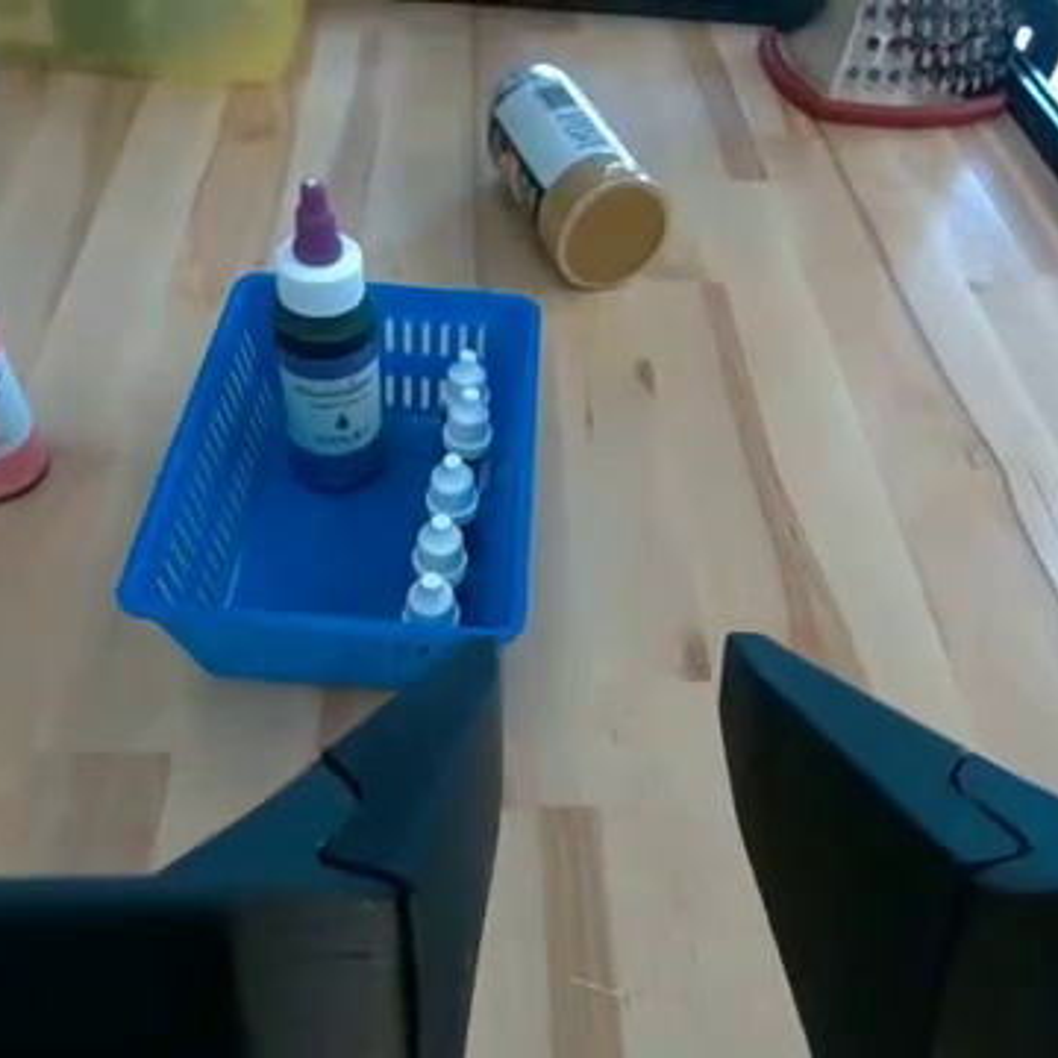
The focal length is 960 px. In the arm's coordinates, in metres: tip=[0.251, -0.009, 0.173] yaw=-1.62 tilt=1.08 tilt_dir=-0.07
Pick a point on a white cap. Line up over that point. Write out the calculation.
White cap: pixel (451, 480)
Going straight down, the gripper lands: below the image
Error right in the image ~ -0.036 m
Error up in the image ~ 0.162 m
Image right, in the arm's axes = (cos(yaw), sin(yaw)) = (cos(-1.62), sin(-1.62)) = (-0.049, -0.999)
Image up, in the arm's axes = (-sin(yaw), cos(yaw)) = (0.999, -0.049)
Move = error right * image right + error up * image up = -0.036 * (-0.049, -0.999) + 0.162 * (0.999, -0.049) = (0.164, 0.028) m
New position = tip + move = (0.251, -0.009) + (0.164, 0.028) = (0.415, 0.019) m
Distance to move = sqrt(0.164**2 + 0.028**2) = 0.166 m
Lined up before the move (within 0.02 m)? 0.166 >= 0.02, so no
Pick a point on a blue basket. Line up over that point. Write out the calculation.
Blue basket: pixel (268, 574)
Going straight down, the gripper lands: below the image
Error right in the image ~ -0.101 m
Error up in the image ~ 0.151 m
Image right, in the arm's axes = (cos(yaw), sin(yaw)) = (cos(-1.62), sin(-1.62)) = (-0.049, -0.999)
Image up, in the arm's axes = (-sin(yaw), cos(yaw)) = (0.999, -0.049)
Move = error right * image right + error up * image up = -0.101 * (-0.049, -0.999) + 0.151 * (0.999, -0.049) = (0.156, 0.093) m
New position = tip + move = (0.251, -0.009) + (0.156, 0.093) = (0.407, 0.084) m
Distance to move = sqrt(0.156**2 + 0.093**2) = 0.182 m
Lined up before the move (within 0.02 m)? 0.182 >= 0.02, so no
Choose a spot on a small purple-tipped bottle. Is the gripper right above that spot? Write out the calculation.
Small purple-tipped bottle: pixel (321, 312)
Going straight down, the gripper lands: below the image
Error right in the image ~ -0.077 m
Error up in the image ~ 0.190 m
Image right, in the arm's axes = (cos(yaw), sin(yaw)) = (cos(-1.62), sin(-1.62)) = (-0.049, -0.999)
Image up, in the arm's axes = (-sin(yaw), cos(yaw)) = (0.999, -0.049)
Move = error right * image right + error up * image up = -0.077 * (-0.049, -0.999) + 0.190 * (0.999, -0.049) = (0.194, 0.068) m
New position = tip + move = (0.251, -0.009) + (0.194, 0.068) = (0.445, 0.059) m
Distance to move = sqrt(0.194**2 + 0.068**2) = 0.206 m
Lined up (within 0.02 m)? 0.206 >= 0.02, so no
